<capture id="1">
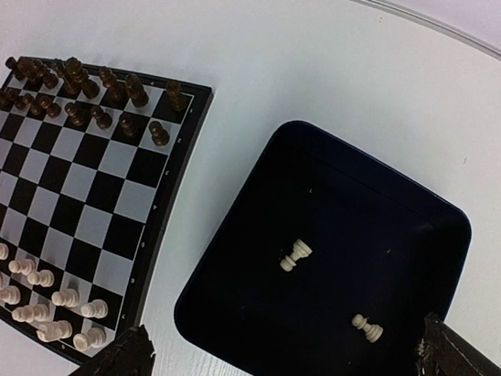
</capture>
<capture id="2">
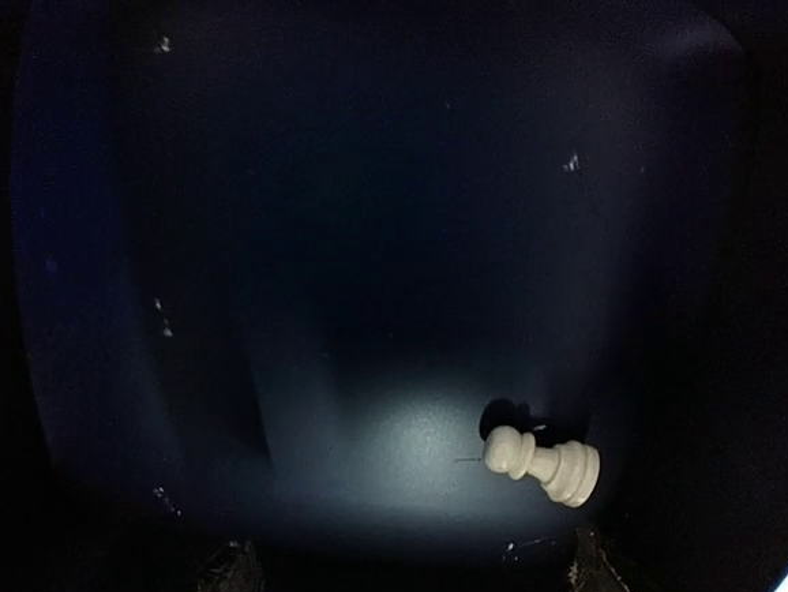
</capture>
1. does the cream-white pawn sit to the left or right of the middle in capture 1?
right
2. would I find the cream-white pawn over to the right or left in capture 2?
right
